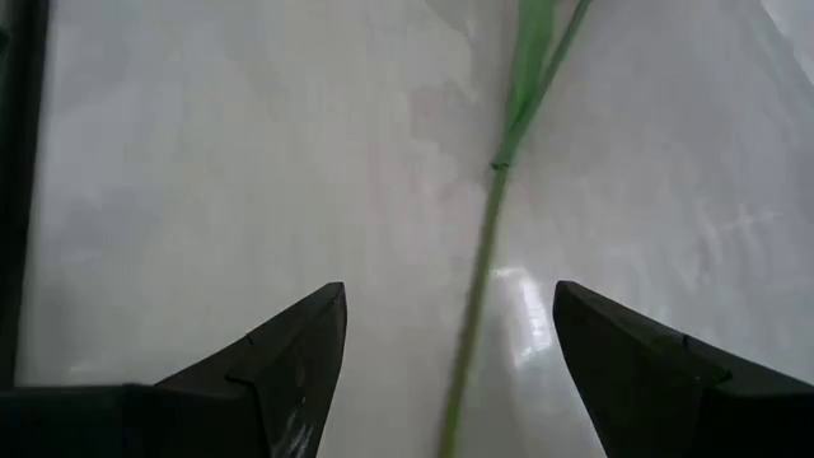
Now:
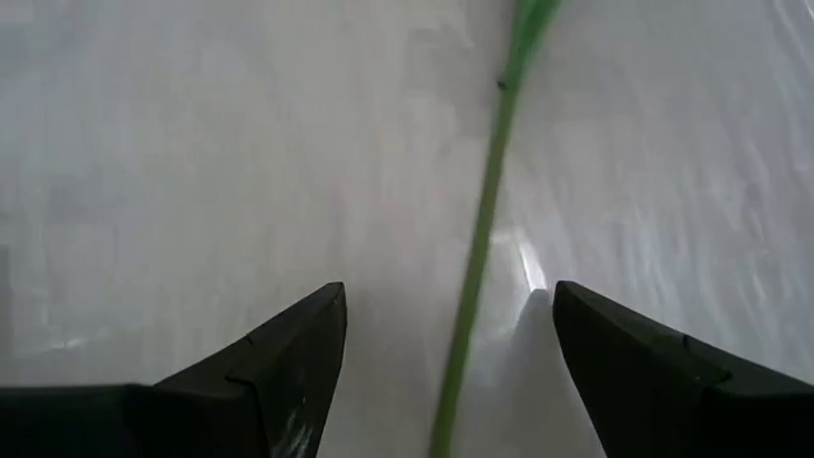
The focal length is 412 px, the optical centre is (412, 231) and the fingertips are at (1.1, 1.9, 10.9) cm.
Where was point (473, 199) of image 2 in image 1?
[474, 238]
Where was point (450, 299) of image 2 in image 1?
[451, 327]
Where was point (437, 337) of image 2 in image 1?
[440, 355]
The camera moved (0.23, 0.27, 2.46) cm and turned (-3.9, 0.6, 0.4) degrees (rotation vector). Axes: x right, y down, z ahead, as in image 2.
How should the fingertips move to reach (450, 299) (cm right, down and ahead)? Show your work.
In image 1: (451, 327)
Lens distortion: small
With the camera's turn undone = (451, 327) rotated by (3.9, -0.6, -0.4) degrees = (447, 298)
Disparity in x = 447 − 450 = -3 px, too small to triangulate
Depth ≈ 11.9 cm
Right of the camera = (x − centre x) × depth / focal length = (450 − 412) × 11.9 / 412 = 1.1 cm
Down from the camera = (y − centre y) × depth / focal length = (299 − 231) × 11.9 / 412 = 2.0 cm
Offset = (right, down, depth) − fingertips = (1.1, 2.0, 11.9) − (1.1, 1.9, 10.9) = (0.0, 0.1, 1.0) cm
Between the fingers? maybe
